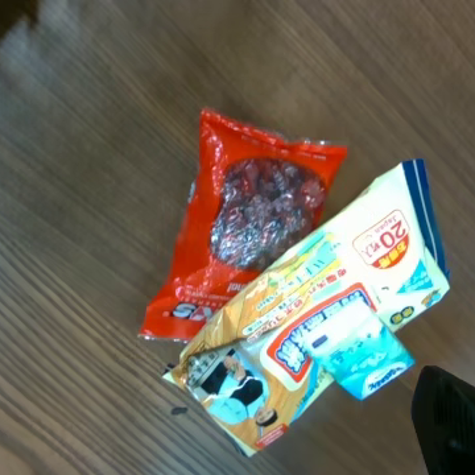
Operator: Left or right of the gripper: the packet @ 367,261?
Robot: right
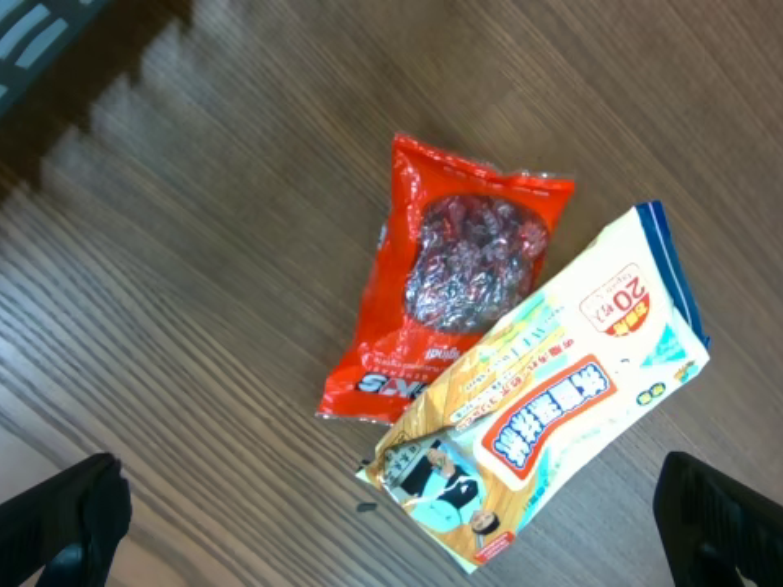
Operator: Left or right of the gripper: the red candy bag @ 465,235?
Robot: right
